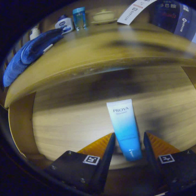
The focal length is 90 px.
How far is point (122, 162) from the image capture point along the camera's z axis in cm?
11.2

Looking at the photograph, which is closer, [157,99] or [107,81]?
[157,99]

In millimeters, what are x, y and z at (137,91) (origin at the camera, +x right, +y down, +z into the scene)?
(74, -15, 158)

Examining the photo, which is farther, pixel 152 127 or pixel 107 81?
pixel 107 81

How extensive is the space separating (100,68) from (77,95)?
0.412ft

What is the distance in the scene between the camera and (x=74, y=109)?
0.18 m

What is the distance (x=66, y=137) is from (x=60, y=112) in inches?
2.46

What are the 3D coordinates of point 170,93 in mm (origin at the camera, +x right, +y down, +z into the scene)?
(141, -13, 134)

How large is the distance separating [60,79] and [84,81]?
0.12 m

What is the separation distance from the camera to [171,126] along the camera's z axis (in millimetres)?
108

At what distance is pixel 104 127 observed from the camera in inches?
5.76

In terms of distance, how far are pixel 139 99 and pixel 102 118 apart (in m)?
0.08

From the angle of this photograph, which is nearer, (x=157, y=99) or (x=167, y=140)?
(x=167, y=140)

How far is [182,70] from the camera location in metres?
0.14

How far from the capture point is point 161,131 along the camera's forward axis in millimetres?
112

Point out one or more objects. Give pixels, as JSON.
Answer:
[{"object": "folded blue towel", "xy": [29, 51]}, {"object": "blue glass", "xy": [79, 18]}, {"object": "pale lidded bowl", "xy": [103, 16]}, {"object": "countertop", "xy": [116, 51]}, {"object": "dark printed package", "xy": [179, 19]}, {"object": "white bottle", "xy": [64, 24]}]

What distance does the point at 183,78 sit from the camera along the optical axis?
5.38 inches

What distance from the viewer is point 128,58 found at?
0.232 feet
